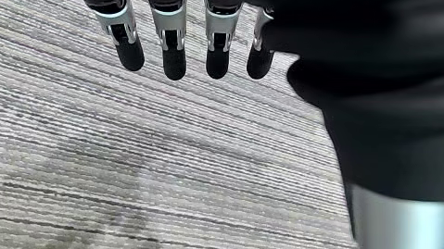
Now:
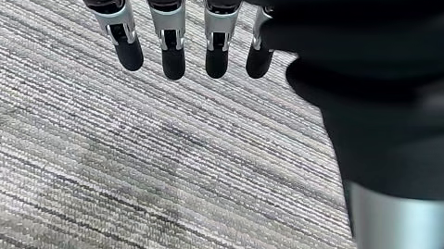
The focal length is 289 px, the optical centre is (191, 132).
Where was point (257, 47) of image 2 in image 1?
on the gripper
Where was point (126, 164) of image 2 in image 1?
[28, 150]
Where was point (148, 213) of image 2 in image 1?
[59, 193]
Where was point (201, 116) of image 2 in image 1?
[105, 92]
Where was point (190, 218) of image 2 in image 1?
[103, 190]
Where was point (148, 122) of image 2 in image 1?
[48, 105]
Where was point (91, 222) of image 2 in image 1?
out of view
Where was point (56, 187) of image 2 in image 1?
out of view
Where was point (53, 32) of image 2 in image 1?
out of view
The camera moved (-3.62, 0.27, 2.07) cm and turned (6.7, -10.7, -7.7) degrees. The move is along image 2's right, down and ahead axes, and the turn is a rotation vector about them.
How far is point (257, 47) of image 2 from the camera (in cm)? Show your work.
Match in image 1: it moves with the camera, so can't triangulate
Estimated depth ≈ 16.4 cm
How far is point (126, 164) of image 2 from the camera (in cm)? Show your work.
Match in image 1: (28, 150)
Lens distortion: small
Corrected for the turn = (28, 150) rotated by (-6.7, 10.7, 7.7) degrees = (89, 164)
Shift in x = 89 - 126 = -37 px
Pixels from centre = 89 - 191 = -102 px
Depth = (focal length · move right - pixels from centre · move ahead) / shift = (289 · (-3.62) - (-102) · 2.07) / (-37) = (-1046.18 - (-211.14)) / (-37) = -835.04 / (-37) = 22.6 cm
